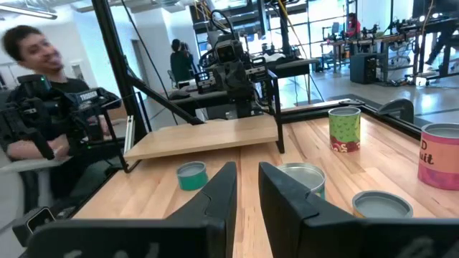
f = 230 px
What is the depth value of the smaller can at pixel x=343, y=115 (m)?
Approximately 0.490 m.
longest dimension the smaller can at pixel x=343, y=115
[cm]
It comes to about 10.3 cm.
